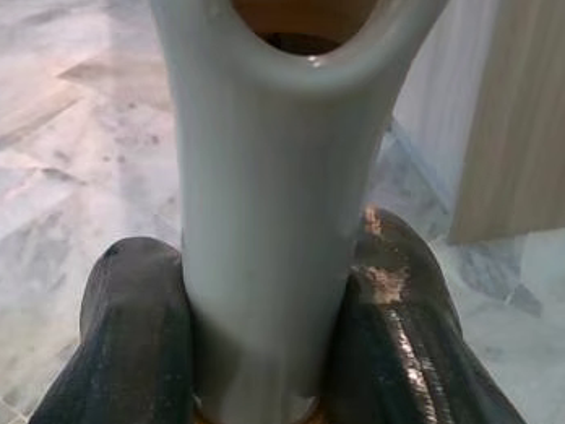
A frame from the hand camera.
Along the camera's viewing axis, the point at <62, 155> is 1.446 m out.
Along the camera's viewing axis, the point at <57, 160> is 1.429 m out.
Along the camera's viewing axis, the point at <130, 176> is 1.371 m out.
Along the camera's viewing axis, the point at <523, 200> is 1.164 m out.
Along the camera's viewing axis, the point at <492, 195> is 1.142 m out.
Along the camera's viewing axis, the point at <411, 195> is 1.305 m out.
